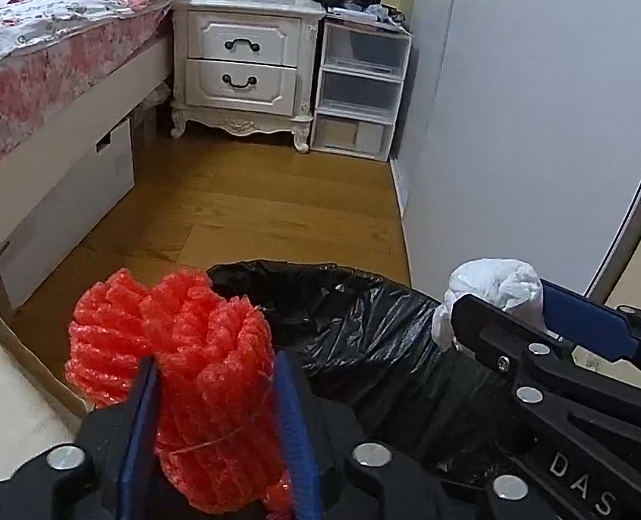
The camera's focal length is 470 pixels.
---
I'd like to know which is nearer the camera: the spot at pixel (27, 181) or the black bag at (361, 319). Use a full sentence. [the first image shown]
Of the black bag at (361, 319) and the spot at pixel (27, 181), the one nearer the lens is the black bag at (361, 319).
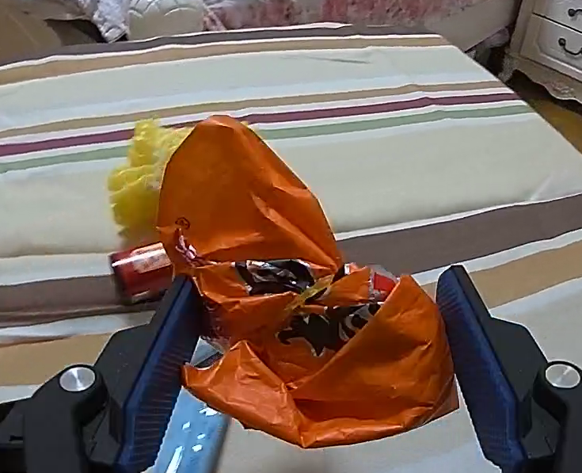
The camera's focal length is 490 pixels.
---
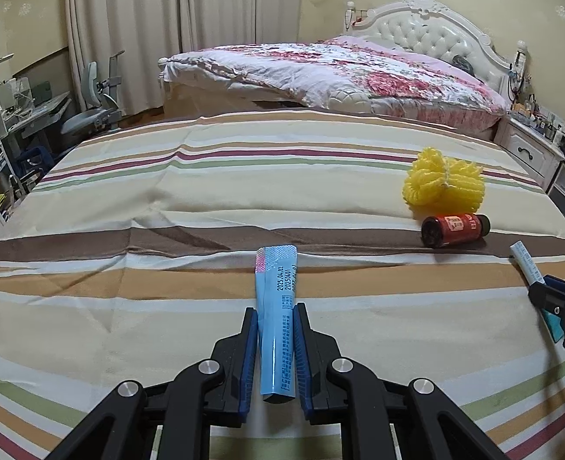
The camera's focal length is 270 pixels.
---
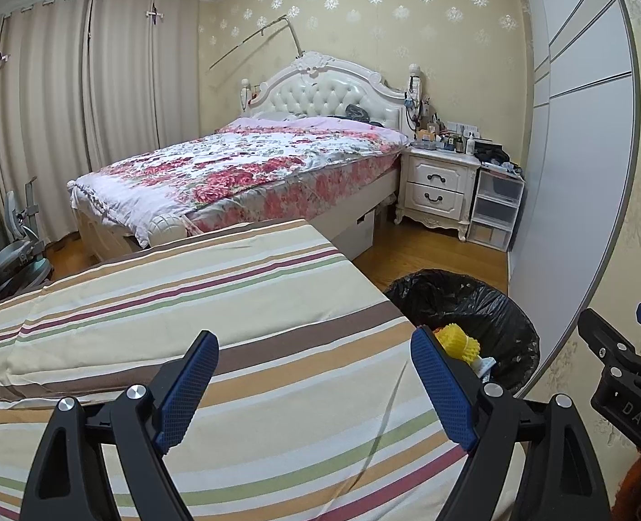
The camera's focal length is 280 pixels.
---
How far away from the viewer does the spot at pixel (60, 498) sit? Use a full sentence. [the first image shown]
The estimated depth of the spot at pixel (60, 498) from the camera is 6 cm.
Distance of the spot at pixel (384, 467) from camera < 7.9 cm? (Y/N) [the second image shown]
N
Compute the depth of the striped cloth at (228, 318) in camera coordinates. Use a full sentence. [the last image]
From the lens, the striped cloth at (228, 318) is about 29 cm away.
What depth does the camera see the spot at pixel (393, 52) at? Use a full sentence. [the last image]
The z-distance from the camera to the spot at pixel (393, 52) is 173 cm.
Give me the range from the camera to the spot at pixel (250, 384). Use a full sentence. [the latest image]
The estimated depth of the spot at pixel (250, 384) from the camera is 22 cm.
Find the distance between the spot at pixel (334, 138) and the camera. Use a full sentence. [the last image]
The distance from the camera to the spot at pixel (334, 138) is 148 cm.
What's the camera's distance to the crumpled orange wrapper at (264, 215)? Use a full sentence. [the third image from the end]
The depth of the crumpled orange wrapper at (264, 215) is 11 cm.
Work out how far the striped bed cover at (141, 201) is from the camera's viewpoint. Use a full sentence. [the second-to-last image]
The distance between the lens and the striped bed cover at (141, 201) is 21 cm.
